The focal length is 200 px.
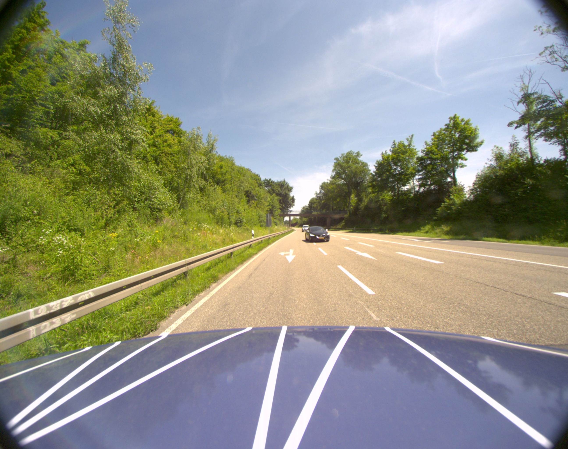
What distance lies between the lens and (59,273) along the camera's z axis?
5.32m

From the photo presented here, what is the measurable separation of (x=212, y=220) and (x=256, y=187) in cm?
4388

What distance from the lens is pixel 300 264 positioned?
8.44 meters

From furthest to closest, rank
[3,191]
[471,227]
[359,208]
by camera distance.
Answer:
[359,208] → [471,227] → [3,191]

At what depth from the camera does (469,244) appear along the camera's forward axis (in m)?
13.3

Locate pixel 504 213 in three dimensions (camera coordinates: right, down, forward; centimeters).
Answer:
(1890, -114, 1718)

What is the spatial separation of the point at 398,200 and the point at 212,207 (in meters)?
29.6

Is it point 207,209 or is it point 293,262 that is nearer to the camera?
point 293,262

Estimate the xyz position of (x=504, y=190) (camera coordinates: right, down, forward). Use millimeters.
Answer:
(19791, -3251, 18004)

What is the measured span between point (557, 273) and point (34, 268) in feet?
47.4

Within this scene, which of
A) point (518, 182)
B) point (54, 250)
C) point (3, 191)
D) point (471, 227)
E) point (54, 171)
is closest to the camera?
point (54, 250)

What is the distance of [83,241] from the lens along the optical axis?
7.47m

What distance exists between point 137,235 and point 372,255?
11.4 metres

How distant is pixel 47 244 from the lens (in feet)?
18.4

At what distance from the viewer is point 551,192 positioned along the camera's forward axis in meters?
14.7

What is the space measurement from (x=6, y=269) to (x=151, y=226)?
795 cm

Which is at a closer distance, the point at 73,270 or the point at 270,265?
the point at 73,270

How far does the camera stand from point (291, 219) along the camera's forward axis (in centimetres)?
6968

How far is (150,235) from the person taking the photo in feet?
33.9

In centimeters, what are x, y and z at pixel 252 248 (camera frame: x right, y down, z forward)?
(-212, 141, 1307)

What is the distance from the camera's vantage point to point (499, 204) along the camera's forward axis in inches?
715

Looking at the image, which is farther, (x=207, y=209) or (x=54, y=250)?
(x=207, y=209)

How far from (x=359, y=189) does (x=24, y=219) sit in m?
54.8
